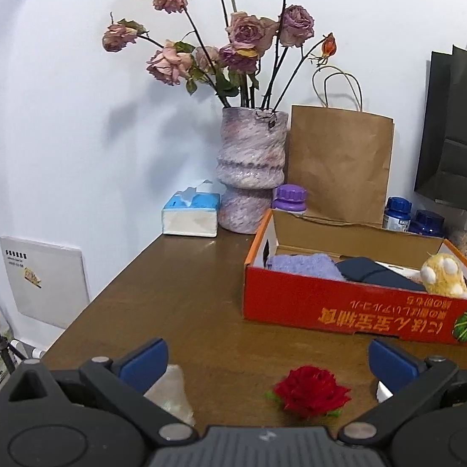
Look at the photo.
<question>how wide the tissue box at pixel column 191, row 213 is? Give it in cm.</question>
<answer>10.3 centimeters</answer>
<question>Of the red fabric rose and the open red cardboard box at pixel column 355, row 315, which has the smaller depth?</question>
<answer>The red fabric rose</answer>
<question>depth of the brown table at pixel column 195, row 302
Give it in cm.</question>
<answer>38.3 centimeters</answer>
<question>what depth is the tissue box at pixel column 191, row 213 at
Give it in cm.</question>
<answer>55.0 centimeters</answer>
